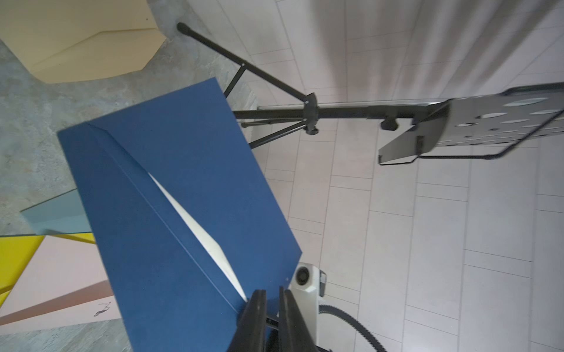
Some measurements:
Operator: Does aligning the hand with the navy envelope at pixel x=175, y=137 involve moving right?
Robot: No.
Operator: Going 2 in along the direction the fingers point: short of the navy envelope at pixel x=175, y=137 still?
Robot: Yes.
